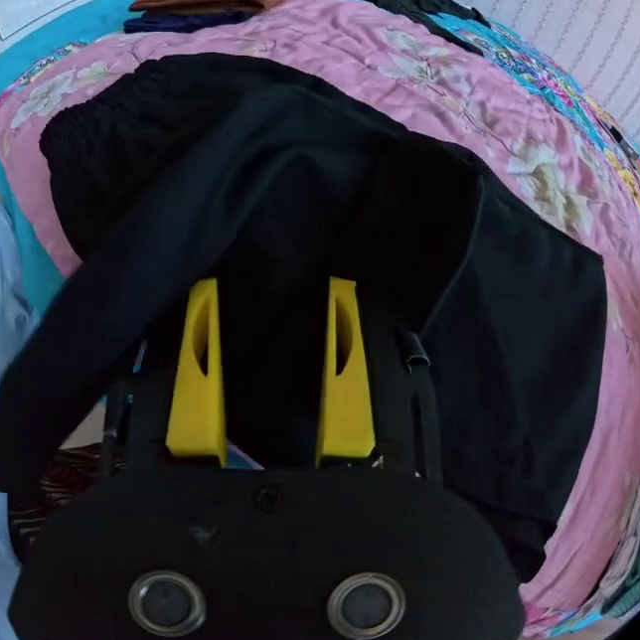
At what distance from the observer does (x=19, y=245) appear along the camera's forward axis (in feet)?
0.55

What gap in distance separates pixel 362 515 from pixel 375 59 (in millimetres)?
506

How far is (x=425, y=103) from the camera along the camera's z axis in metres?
0.29

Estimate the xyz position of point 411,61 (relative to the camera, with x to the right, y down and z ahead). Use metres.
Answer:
(0.175, -0.408, 0.322)

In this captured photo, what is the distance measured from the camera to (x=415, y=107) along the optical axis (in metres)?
0.28

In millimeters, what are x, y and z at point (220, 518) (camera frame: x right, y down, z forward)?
(-17, 38, 44)

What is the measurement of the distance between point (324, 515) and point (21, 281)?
0.32 metres

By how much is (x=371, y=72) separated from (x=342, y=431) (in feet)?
1.44

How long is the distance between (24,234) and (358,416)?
1.123 feet

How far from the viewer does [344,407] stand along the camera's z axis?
0.07 m

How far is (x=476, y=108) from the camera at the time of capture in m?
0.32

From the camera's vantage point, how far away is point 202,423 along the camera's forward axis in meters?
0.06

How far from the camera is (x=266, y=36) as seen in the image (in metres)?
0.28

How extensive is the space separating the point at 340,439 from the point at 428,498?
25 millimetres

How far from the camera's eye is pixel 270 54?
259 mm

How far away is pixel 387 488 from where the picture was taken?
0.174ft

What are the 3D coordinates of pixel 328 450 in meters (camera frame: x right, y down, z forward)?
(0.003, 0.031, 0.064)
